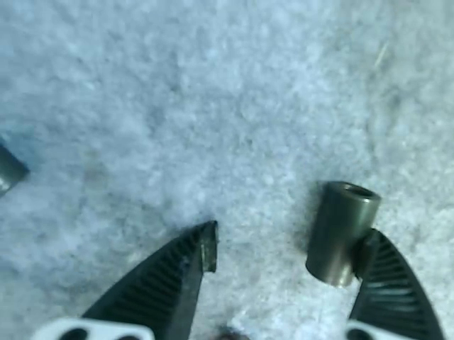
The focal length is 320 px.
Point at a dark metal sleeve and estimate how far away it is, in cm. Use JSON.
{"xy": [349, 207], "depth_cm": 10.3}
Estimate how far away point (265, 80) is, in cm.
9.7
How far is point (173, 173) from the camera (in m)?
0.104
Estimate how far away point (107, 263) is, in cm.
11.3
